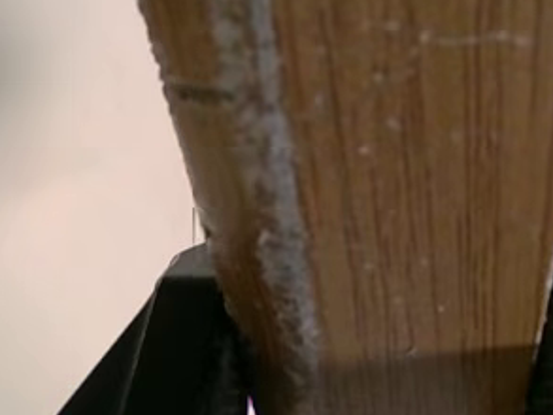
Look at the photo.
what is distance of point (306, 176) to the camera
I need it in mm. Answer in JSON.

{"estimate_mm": 56}

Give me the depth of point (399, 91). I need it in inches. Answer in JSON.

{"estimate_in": 2.1}

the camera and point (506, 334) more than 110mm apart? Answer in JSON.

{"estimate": false}

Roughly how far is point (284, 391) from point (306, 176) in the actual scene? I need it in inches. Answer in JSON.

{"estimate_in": 1.0}

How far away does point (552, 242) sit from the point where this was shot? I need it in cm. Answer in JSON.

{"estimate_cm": 6.1}

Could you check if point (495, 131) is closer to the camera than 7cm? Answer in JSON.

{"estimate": true}

